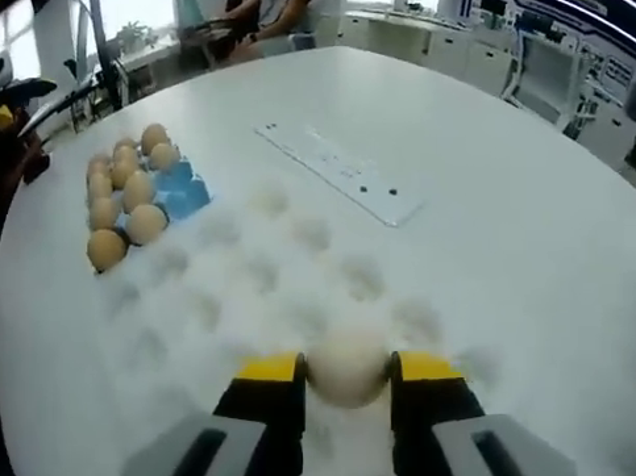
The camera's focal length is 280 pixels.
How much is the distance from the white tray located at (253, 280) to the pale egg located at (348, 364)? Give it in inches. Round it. approximately 4in
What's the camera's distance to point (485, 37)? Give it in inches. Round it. approximately 62in
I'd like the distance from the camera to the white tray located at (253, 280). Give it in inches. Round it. approximately 8in
